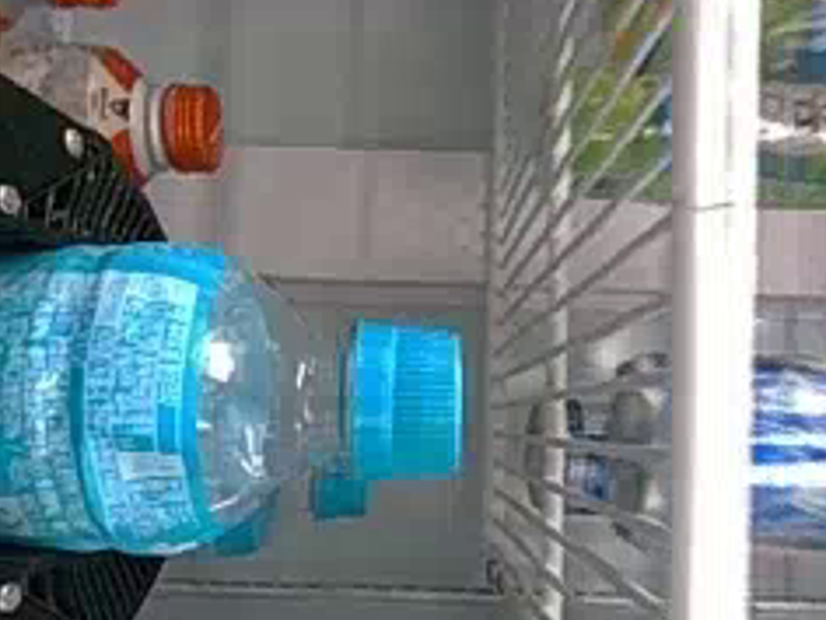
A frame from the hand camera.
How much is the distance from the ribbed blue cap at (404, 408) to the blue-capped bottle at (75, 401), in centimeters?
Just about 6 cm.
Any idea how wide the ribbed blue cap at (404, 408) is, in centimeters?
Around 2 cm, I'd say.
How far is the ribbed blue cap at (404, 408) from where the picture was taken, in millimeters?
152 mm, roughly.
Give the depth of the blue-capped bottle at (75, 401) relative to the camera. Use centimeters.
It's roughly 13 cm from the lens.
